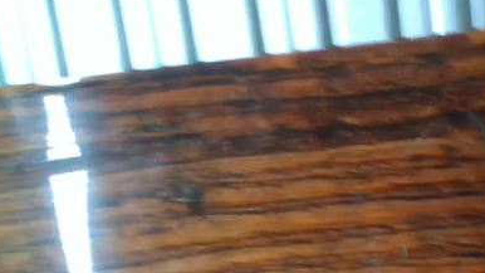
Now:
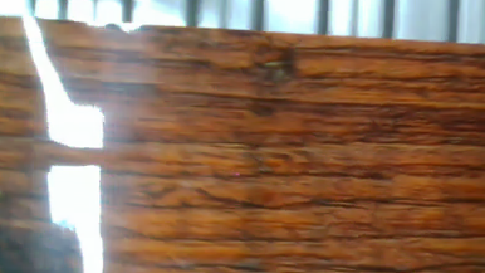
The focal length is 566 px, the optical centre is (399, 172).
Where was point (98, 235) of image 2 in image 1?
out of view
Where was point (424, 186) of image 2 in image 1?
[19, 231]
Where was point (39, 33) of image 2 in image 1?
out of view
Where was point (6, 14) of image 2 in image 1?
out of view
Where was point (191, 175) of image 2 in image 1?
out of view
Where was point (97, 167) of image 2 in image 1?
out of view
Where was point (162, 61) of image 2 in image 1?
out of view
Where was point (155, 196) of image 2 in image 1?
out of view
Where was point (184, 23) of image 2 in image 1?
out of view
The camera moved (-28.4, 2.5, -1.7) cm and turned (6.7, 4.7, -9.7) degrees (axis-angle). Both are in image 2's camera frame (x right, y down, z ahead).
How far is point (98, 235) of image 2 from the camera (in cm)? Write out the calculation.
Match in image 1: out of view, so can't triangulate
Depth ~ 34.6 cm
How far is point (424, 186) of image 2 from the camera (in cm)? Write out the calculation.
Match in image 1: (19, 231)
Lens distortion: small
Without the rotation = (19, 231) rotated by (-6.7, -4.7, 9.7) degrees = (-69, 230)
Disparity in x = -69 - 424 = -493 px
Pixels from centre = -69 - 399 = -468 px
Depth = (focal length * move right - pixels from centre * move ahead) / disparity = (566 * (-28.4) - (-468) * (-1.7)) / (-493) = (-16074.4 - 795.6) / (-493) = -16870 / (-493) = 34.2 cm
